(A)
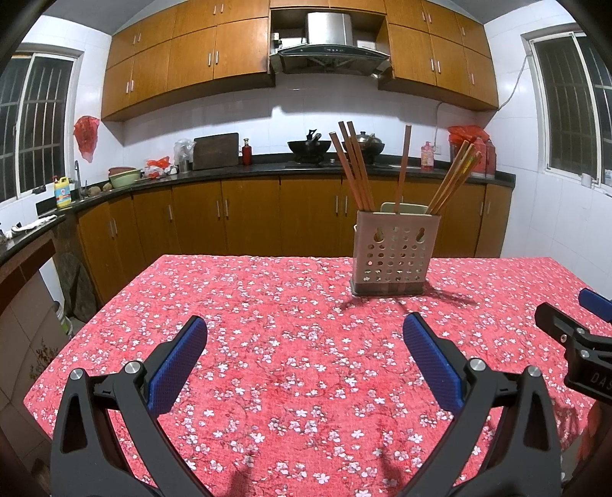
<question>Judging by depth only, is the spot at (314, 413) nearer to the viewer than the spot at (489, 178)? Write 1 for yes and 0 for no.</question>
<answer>1</answer>
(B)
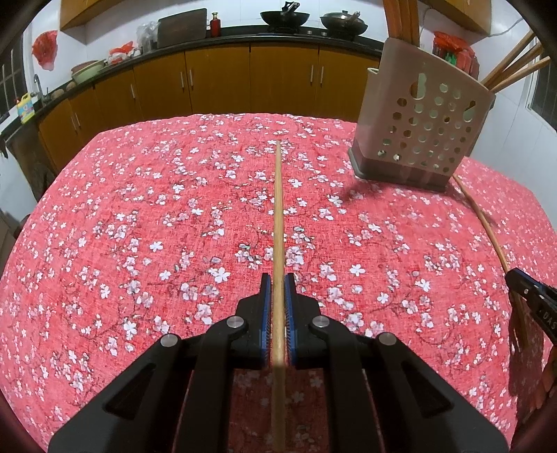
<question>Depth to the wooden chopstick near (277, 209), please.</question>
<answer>Somewhere near 15.7 cm.</answer>
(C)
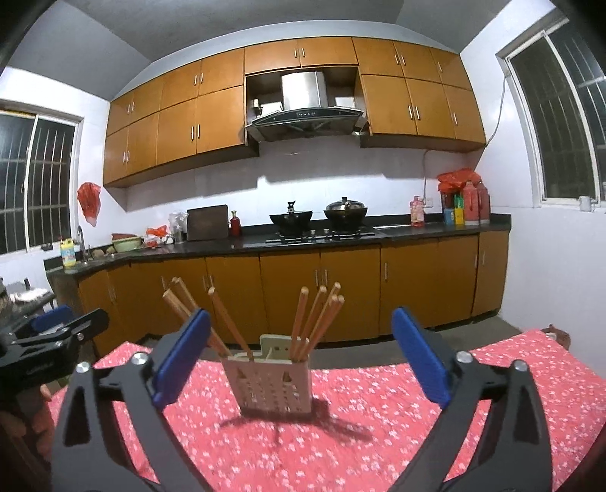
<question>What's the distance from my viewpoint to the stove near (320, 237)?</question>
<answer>It's roughly 150.3 cm from the lens.</answer>
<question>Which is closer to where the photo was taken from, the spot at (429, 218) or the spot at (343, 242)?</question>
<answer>the spot at (343, 242)</answer>
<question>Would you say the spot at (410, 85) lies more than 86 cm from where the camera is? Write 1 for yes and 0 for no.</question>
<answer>1</answer>
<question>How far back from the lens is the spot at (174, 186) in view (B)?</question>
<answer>About 18.4 cm.</answer>
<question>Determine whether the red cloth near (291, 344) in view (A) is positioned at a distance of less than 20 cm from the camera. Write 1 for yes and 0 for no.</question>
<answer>0</answer>
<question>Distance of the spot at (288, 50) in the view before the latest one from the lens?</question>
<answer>It's about 87.5 cm away.</answer>
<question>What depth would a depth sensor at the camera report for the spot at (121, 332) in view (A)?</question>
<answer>26.1 cm, roughly.</answer>
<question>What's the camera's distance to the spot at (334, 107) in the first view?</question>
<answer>170.6 cm or so.</answer>
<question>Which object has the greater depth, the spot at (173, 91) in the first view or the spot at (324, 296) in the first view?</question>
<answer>My answer is the spot at (173, 91) in the first view.</answer>
